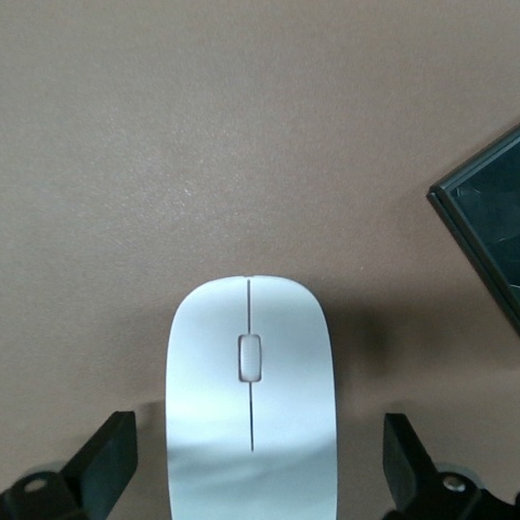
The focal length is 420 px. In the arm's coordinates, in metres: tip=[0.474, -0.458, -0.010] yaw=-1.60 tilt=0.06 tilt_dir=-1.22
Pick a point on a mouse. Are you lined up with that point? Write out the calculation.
Mouse: at (249, 400)
Where the gripper would land: (260, 423)
Error right in the picture ≈ -0.002 m
Error up in the picture ≈ 0.016 m
Picture right, in the arm's axes = (cos(yaw), sin(yaw)) = (cos(-1.60), sin(-1.60)) = (-0.029, -1.000)
Picture up, in the arm's axes = (-sin(yaw), cos(yaw)) = (1.000, -0.029)
Move = error right × picture right + error up × picture up = -0.002 × (-0.029, -1.000) + 0.016 × (1.000, -0.029) = (0.016, 0.002) m
Target = tip + move = (0.474, -0.458) + (0.016, 0.002) = (0.490, -0.456) m
Distance to move = √(0.016² + 0.002²) = 0.016 m
Lined up (within 0.02 m)? 0.016 < 0.02, so yes
